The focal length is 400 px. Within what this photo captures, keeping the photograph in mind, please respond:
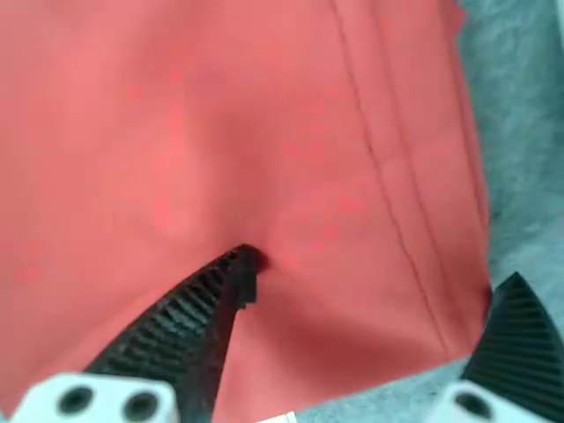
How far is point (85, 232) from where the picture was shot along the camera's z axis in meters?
0.131

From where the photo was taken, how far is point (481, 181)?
10.7cm

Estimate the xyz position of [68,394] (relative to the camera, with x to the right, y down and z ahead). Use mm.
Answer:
(-38, 34, 73)

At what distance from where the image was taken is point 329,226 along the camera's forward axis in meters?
0.117

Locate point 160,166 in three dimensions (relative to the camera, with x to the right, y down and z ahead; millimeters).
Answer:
(-34, -12, 118)

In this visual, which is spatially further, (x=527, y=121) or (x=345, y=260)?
(x=345, y=260)

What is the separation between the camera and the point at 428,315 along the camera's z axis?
0.126 m

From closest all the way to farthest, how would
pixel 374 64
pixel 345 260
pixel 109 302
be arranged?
pixel 374 64
pixel 345 260
pixel 109 302

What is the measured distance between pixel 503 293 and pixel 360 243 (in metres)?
0.038

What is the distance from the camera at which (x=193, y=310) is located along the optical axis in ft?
0.325

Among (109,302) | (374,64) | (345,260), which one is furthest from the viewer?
(109,302)

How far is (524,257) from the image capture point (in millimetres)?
120

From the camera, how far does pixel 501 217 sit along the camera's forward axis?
114 millimetres

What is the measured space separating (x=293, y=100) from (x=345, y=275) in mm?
56

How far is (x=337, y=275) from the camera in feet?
0.407

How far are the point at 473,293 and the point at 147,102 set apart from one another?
0.109 metres

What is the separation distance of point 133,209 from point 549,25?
0.120 metres

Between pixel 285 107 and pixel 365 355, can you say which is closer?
pixel 285 107

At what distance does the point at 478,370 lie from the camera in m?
0.083

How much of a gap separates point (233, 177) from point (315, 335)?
0.061 metres

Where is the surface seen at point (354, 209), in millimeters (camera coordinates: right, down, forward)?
(22, 1, 113)

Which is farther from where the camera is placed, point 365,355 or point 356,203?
point 365,355

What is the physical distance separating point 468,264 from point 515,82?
0.051 m
